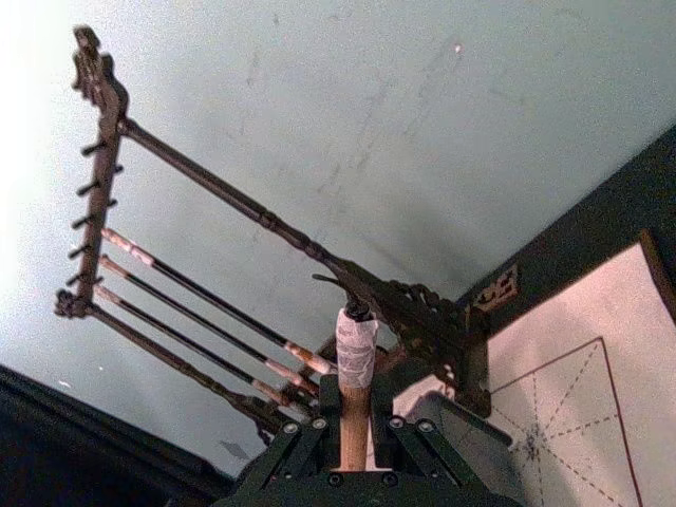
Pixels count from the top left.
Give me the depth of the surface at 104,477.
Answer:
Roughly 91.0 centimetres
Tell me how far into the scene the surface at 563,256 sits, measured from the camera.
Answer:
Roughly 31.4 centimetres
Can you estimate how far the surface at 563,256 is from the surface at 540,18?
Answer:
Roughly 16.8 centimetres
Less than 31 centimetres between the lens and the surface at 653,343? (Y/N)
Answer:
Y
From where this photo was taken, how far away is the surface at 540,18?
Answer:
Roughly 27.5 centimetres
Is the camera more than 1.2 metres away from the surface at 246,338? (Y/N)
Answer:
N
